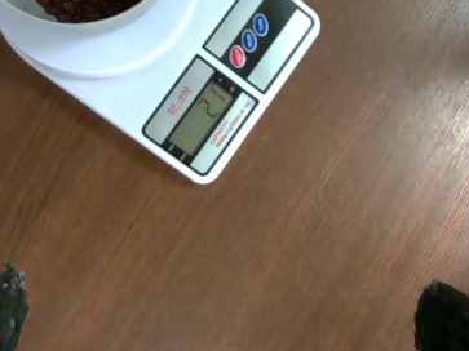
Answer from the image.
Under 20in from my fingertips to the scale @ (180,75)? Yes or no?
Yes
